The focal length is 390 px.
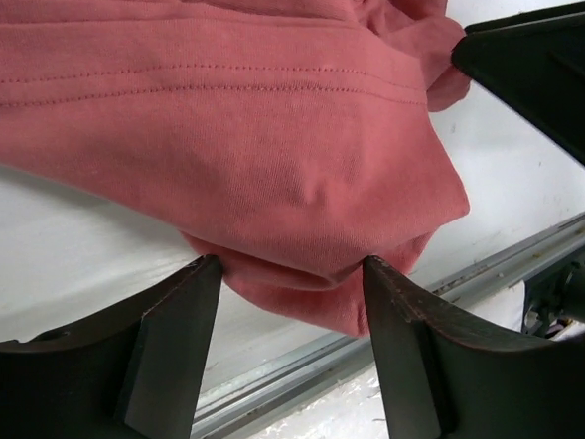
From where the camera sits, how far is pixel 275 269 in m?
0.141

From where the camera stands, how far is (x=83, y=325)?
84 millimetres

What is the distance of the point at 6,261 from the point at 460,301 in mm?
307

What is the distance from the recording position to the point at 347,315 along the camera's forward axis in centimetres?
15.4

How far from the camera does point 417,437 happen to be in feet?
0.253

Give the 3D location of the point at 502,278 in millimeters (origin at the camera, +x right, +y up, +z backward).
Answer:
(199, -56, -361)

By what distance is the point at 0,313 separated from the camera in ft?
0.449

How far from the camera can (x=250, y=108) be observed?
0.119 metres

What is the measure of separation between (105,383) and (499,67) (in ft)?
0.561

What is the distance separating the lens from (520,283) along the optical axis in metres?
0.376

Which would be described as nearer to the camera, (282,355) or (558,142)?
(558,142)

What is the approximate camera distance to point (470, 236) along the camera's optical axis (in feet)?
1.014

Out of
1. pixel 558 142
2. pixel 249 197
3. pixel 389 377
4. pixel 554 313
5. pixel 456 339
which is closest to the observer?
pixel 456 339

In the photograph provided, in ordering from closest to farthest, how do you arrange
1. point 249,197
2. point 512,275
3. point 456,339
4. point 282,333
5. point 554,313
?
point 456,339
point 249,197
point 282,333
point 512,275
point 554,313

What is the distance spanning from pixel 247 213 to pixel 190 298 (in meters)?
0.033

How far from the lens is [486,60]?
155 millimetres

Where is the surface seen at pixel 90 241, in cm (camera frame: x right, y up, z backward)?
(-7.7, -0.8, -14.9)

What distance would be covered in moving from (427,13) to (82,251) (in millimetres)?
177

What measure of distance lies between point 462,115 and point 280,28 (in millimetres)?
193

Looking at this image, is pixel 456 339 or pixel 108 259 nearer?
pixel 456 339

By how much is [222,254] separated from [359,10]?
0.115m

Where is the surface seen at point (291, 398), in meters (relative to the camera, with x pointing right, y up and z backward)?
(0.000, -0.105, -0.227)

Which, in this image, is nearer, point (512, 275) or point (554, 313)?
point (512, 275)
